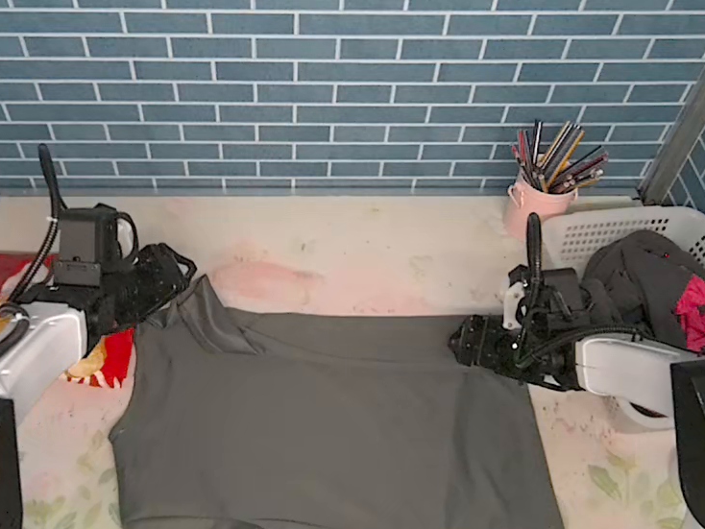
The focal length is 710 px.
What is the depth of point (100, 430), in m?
0.951
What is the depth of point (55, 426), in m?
0.958
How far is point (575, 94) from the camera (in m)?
1.118
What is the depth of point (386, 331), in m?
1.065
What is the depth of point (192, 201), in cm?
121.6
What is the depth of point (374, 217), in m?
1.216
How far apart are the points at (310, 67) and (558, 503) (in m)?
0.696
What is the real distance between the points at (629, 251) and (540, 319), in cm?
31.0
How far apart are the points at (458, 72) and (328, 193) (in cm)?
31.1
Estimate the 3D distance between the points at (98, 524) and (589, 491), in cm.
62.2
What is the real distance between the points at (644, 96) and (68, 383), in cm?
97.7
